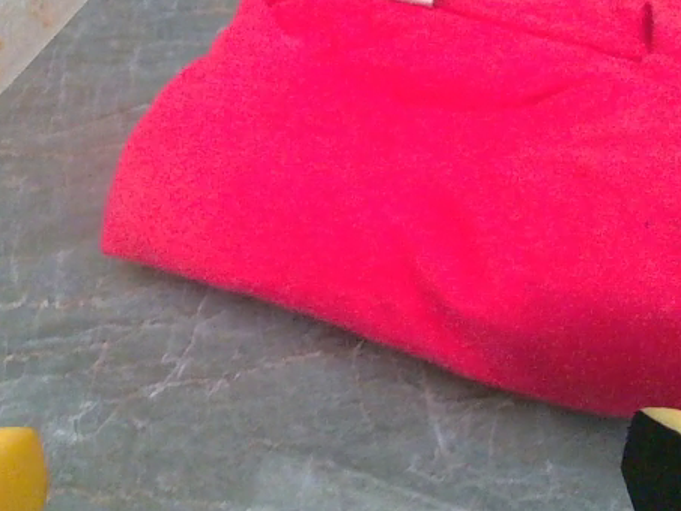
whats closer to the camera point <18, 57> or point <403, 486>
point <403, 486>

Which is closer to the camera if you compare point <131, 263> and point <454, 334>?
point <454, 334>

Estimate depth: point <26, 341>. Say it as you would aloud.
twenty centimetres

